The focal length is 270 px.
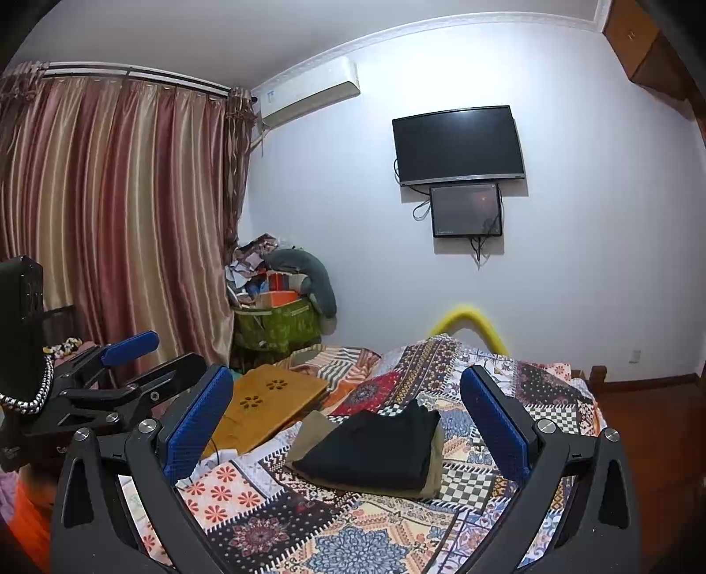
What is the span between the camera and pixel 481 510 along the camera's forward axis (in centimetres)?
29.3

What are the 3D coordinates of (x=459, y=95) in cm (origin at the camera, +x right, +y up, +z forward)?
(67.9, 118.8, 121.0)

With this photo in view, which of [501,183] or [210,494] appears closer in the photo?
[210,494]

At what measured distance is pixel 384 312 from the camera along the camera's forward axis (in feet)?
5.810

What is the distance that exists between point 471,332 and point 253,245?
5.489 ft

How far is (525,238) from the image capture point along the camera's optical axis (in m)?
1.239

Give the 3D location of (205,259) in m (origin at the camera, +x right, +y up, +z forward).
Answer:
(-0.967, 0.236, 1.706)

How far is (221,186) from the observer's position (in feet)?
6.155

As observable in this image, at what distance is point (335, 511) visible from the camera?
1.159ft

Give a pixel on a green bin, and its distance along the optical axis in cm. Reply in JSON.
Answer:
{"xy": [278, 327], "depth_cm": 164.9}

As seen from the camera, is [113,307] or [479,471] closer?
[479,471]

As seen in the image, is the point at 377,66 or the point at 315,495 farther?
the point at 377,66

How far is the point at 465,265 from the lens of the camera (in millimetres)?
1452

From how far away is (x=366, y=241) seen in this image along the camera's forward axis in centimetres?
173.8

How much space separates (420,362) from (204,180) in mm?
1866

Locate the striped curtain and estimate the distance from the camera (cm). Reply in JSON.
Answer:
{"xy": [119, 221], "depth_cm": 116.5}

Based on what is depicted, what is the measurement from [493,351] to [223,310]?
178.0cm

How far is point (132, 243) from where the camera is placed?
124.4 centimetres

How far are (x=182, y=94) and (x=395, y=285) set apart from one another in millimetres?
2173
